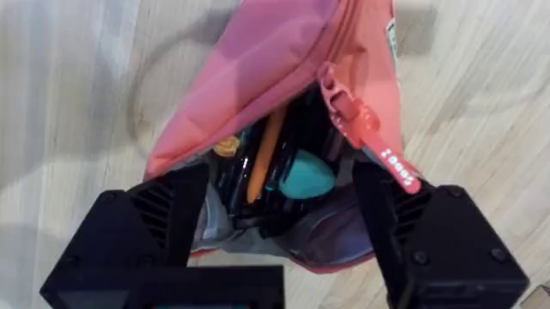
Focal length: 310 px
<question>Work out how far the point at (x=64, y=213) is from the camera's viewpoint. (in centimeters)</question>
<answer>28.6 centimetres</answer>
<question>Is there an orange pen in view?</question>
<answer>yes</answer>
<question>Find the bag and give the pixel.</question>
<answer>(x=257, y=77)</answer>
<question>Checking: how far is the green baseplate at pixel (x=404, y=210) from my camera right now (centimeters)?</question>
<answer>not visible</answer>
